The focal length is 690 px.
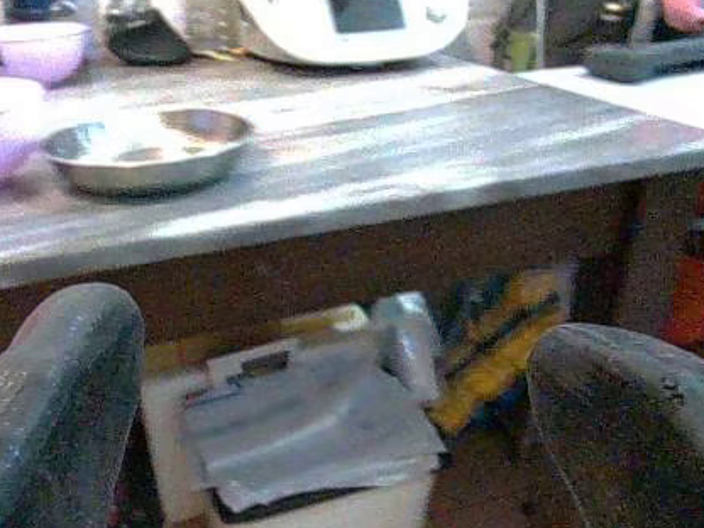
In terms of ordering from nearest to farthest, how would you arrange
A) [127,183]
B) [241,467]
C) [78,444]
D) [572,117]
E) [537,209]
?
1. [78,444]
2. [127,183]
3. [537,209]
4. [572,117]
5. [241,467]

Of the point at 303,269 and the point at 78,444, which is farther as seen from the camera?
the point at 303,269

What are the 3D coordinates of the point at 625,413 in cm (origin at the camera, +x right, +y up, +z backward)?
(3.2, -1.8, -8.2)

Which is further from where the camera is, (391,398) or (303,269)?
(391,398)

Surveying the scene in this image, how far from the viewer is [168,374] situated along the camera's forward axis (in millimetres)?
980

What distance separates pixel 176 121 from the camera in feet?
1.806

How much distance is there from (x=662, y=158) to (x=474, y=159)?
0.461 feet

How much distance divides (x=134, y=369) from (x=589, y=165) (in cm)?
46.9

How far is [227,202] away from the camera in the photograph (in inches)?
17.79

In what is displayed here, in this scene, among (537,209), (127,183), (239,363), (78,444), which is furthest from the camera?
(239,363)

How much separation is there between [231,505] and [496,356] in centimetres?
43.7

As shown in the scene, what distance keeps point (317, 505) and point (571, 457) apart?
84.6 cm

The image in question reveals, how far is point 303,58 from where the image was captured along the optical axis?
79.8 cm

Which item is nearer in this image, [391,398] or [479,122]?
[479,122]

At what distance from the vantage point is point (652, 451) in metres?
0.077

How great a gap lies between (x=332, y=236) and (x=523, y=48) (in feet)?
2.451

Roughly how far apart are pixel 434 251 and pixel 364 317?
635 millimetres

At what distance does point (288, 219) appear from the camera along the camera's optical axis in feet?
1.414

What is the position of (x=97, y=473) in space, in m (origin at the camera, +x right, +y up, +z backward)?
(-0.031, -0.025, -0.079)

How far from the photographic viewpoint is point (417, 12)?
84.4 centimetres

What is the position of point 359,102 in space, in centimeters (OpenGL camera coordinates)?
(0.7, 16.2, -69.8)

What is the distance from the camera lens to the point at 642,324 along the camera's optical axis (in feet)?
2.133

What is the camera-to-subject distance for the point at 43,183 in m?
0.487
